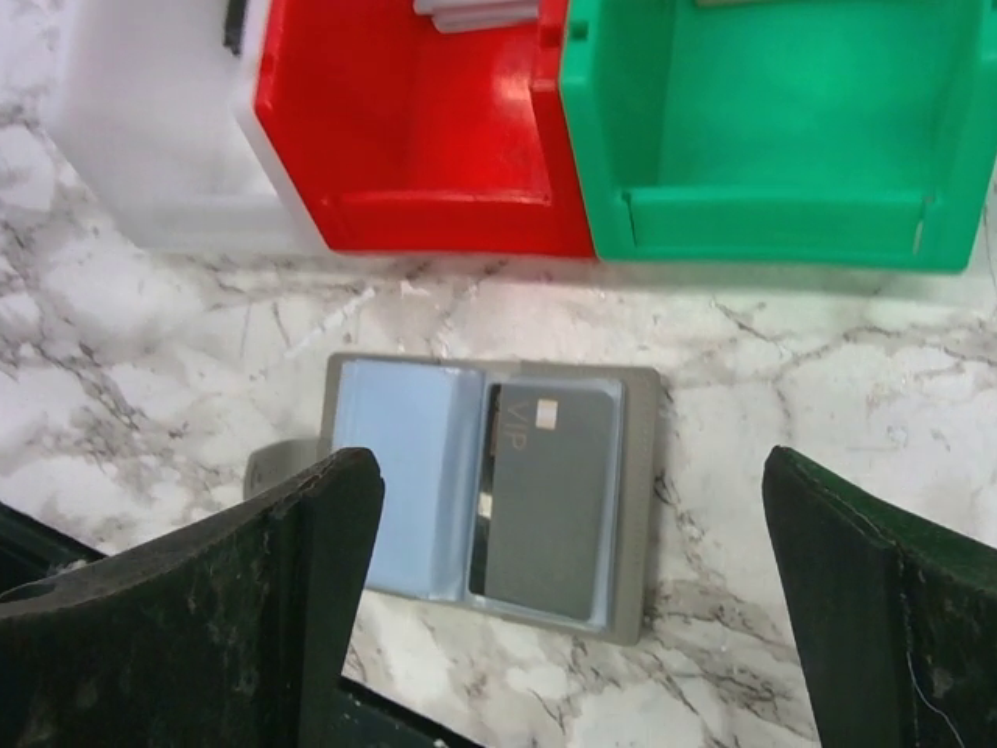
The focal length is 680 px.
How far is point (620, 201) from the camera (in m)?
0.22
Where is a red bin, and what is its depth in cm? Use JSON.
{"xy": [412, 117], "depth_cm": 30.7}
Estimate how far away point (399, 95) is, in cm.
30.0
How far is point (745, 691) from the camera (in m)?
0.24
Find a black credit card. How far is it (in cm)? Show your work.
Pixel: (553, 435)
Opposite edges: (533, 608), (559, 386)
Apparent size = sqrt((559 - 533)**2 + (608 - 386)**2) = 224 px
Real size ~ 8.6 cm
Distance = focal length * real size / apparent size = 680 * 8.6 / 224 = 26.1 cm
